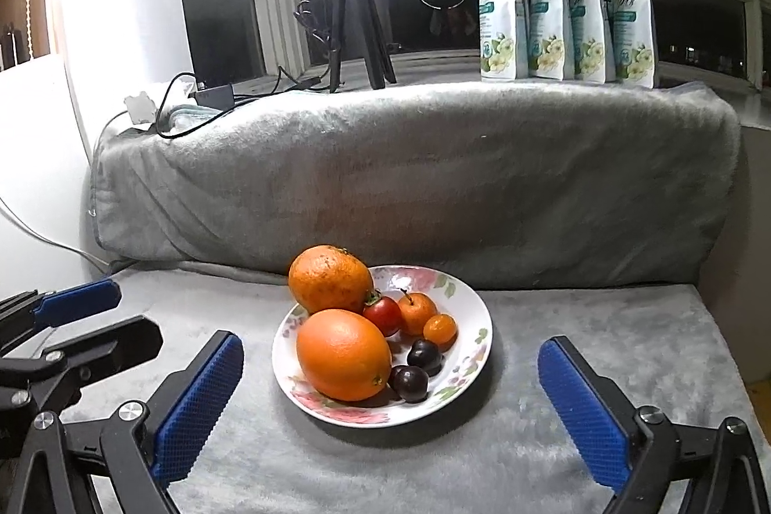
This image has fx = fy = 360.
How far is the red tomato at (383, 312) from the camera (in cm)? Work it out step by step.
Actual size ≈ 3.0 cm
Edges: (372, 302), (399, 328)
Size in pixels = sqrt((399 - 372)^2 + (328 - 302)^2) = 37 px
Distance = focal length * actual size / size in pixels = 360 * 3.0 / 37 = 29.2 cm
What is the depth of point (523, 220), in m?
0.310
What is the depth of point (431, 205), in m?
0.317
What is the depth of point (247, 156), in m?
0.332
